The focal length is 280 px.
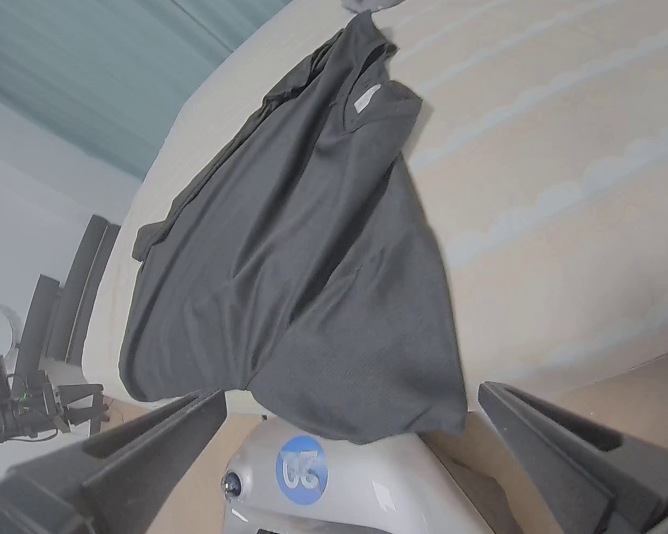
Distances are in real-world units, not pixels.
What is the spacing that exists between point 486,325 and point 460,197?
0.074m

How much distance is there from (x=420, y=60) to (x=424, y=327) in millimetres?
243

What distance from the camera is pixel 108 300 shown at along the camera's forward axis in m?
0.639

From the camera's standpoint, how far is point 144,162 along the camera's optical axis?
202.6 centimetres

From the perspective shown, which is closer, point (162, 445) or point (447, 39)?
point (162, 445)

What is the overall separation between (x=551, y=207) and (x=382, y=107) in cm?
14.4

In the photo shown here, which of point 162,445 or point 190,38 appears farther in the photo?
point 190,38

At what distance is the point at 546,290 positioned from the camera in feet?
0.360

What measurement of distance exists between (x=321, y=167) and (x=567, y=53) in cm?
22.0

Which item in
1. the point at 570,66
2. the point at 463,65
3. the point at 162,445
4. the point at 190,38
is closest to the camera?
the point at 162,445

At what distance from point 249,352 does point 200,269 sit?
153 mm

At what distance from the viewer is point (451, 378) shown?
12.8 centimetres

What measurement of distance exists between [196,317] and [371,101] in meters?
0.276

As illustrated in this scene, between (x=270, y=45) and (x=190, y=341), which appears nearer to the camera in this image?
(x=190, y=341)

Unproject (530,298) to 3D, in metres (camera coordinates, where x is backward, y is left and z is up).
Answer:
(-0.114, -0.093, -0.016)

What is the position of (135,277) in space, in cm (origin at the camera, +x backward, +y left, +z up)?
(-51.4, 41.8, -2.7)

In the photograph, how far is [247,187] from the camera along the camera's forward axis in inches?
12.36

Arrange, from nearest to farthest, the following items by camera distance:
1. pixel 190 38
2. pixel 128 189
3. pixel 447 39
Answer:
pixel 447 39, pixel 190 38, pixel 128 189

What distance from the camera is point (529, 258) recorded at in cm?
11.8

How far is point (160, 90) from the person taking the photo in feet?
4.810

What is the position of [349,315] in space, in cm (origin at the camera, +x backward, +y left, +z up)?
(-16.9, -1.0, -3.0)

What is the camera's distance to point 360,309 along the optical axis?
0.544 feet

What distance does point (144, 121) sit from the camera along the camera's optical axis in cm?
165.8
